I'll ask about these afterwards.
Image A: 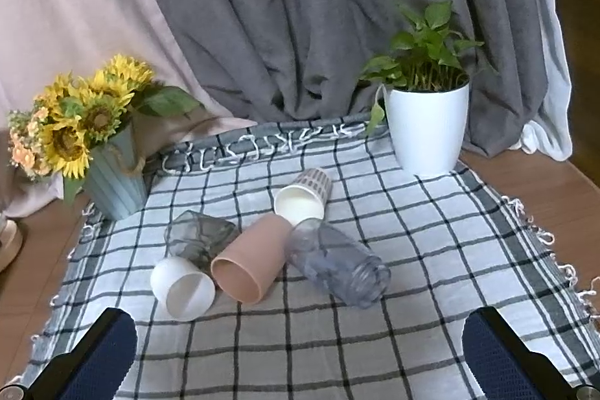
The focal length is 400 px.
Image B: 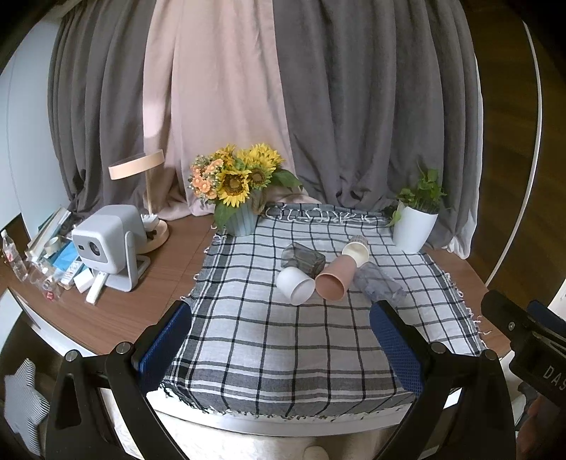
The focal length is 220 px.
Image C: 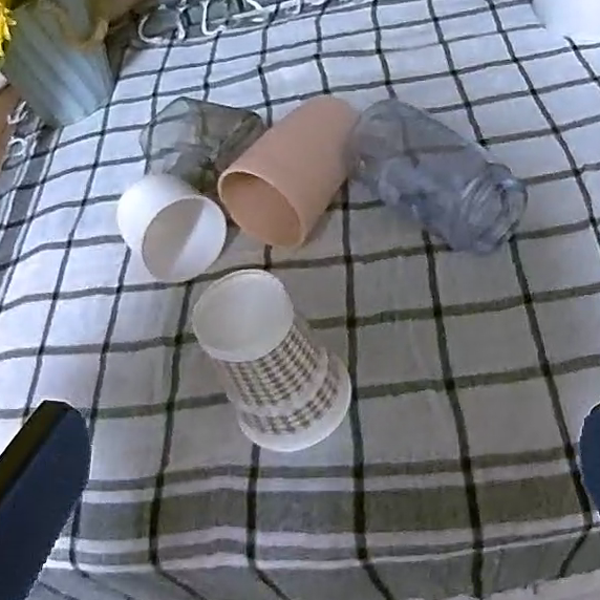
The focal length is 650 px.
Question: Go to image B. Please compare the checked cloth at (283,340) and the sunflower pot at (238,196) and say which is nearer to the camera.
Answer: That's the checked cloth.

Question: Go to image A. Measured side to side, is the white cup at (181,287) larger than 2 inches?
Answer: yes

